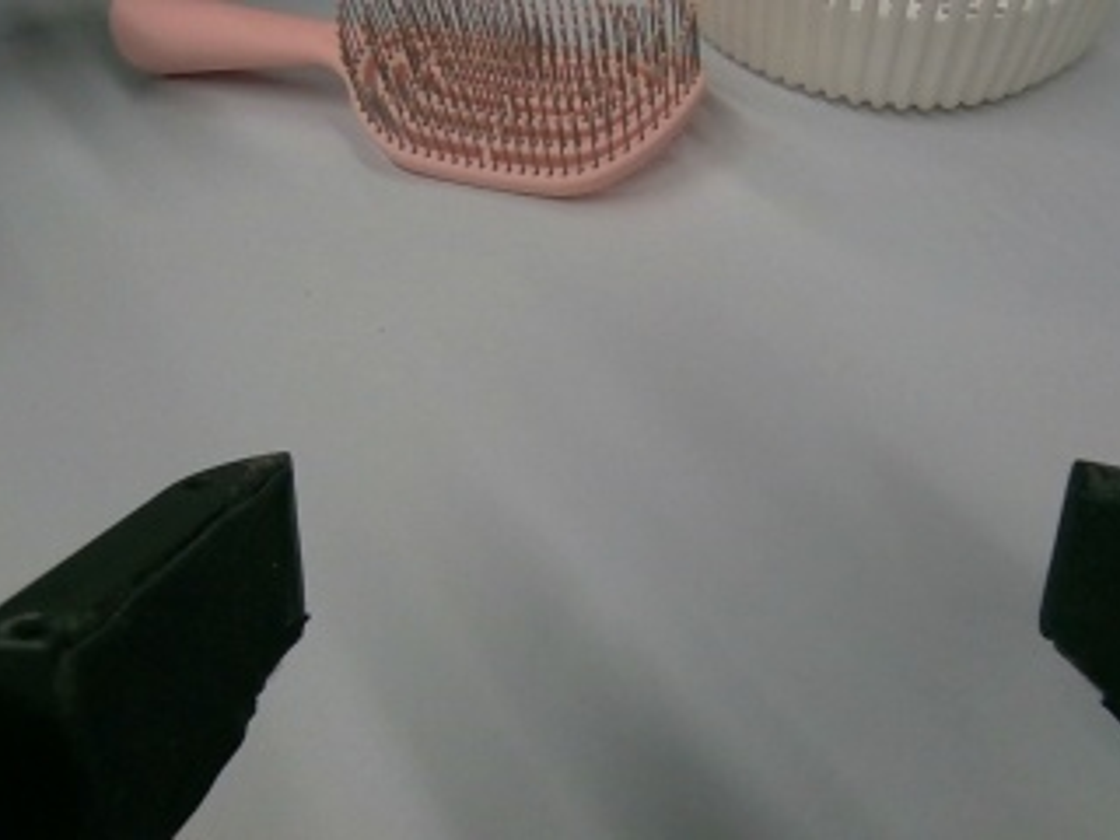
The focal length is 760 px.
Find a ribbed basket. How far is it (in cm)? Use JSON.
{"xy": [887, 54], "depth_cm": 22.3}
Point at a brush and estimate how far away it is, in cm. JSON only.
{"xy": [519, 96], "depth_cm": 24.5}
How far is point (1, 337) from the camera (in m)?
0.222
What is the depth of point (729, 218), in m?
0.220
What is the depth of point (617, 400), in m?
0.187
